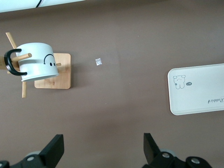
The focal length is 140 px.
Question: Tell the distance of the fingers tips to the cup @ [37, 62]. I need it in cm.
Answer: Something like 27.4 centimetres.

